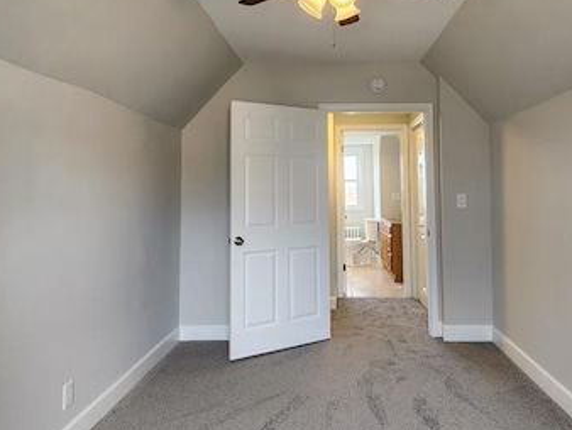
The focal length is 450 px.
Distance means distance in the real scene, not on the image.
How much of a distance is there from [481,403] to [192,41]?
277cm

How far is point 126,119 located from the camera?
2890 mm

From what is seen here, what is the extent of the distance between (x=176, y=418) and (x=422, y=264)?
10.9ft

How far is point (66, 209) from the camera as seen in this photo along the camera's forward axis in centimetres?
231

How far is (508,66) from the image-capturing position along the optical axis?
2.56 m

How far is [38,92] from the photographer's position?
80.2 inches

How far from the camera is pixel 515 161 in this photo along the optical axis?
9.96 ft

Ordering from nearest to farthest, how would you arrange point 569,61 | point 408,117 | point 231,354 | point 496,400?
point 569,61, point 496,400, point 231,354, point 408,117

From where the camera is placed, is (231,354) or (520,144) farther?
(231,354)

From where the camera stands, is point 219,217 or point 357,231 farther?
point 357,231

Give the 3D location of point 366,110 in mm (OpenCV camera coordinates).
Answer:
(707, -908, 3763)

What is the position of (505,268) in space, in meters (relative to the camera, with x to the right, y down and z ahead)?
(1.67, 0.39, 3.32)

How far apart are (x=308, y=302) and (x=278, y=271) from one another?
1.25 feet

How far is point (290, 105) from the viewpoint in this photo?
3788 millimetres

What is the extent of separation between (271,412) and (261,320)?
97cm

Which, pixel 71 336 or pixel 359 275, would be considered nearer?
pixel 71 336

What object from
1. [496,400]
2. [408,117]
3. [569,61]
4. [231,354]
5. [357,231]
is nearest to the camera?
[569,61]

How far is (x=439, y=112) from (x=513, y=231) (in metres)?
1.13

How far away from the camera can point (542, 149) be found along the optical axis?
2627mm

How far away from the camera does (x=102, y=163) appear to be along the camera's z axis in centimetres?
263

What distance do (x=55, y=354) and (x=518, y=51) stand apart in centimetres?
281

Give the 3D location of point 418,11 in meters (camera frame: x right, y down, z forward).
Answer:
(0.81, -1.24, 2.56)

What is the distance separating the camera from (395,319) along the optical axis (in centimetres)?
440
